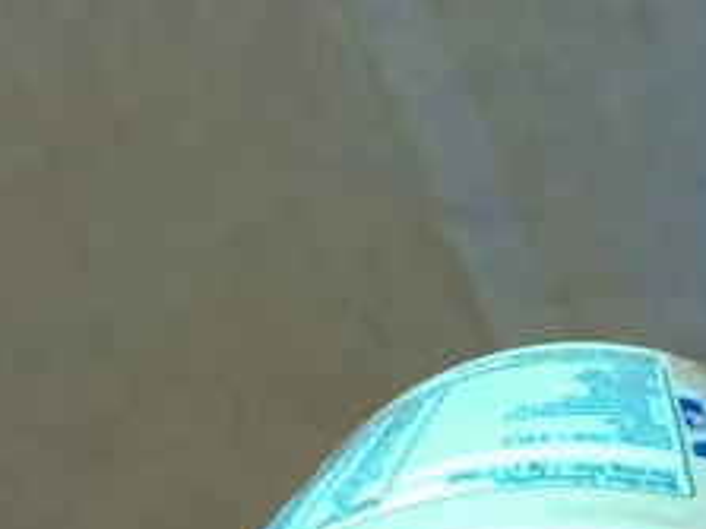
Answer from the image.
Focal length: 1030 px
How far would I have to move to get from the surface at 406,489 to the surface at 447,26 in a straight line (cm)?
Just about 10.8cm.
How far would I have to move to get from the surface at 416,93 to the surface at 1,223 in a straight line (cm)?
Just about 11.8cm.
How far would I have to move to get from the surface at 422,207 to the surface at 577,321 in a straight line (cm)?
Just about 3.5cm.
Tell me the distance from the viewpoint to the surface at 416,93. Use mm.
It's 180mm away.
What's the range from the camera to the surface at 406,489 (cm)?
The depth is 7.8cm.
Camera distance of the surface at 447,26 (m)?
It's roughly 0.170m from the lens.
